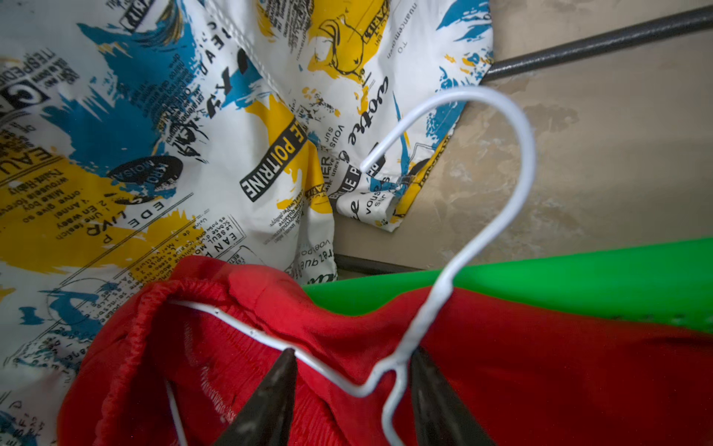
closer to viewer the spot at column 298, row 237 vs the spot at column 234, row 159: spot at column 234, row 159
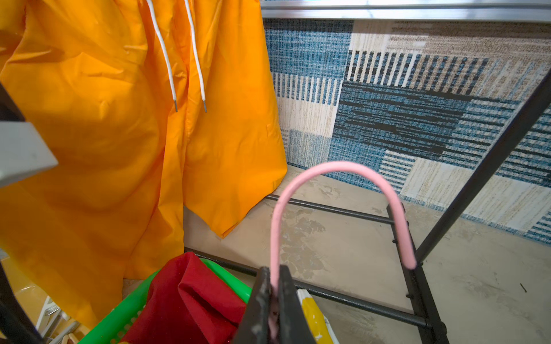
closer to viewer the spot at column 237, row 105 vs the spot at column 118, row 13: spot at column 118, row 13
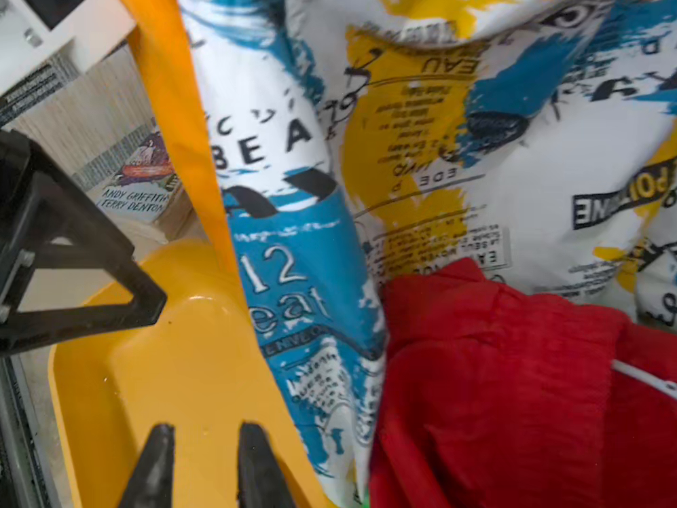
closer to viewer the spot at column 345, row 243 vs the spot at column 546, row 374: spot at column 345, row 243
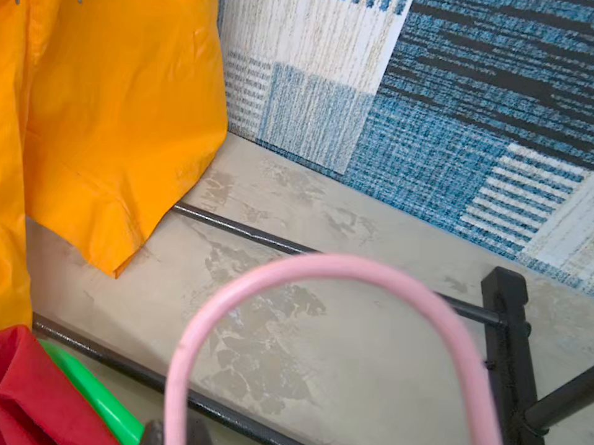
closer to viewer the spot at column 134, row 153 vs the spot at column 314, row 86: spot at column 134, row 153
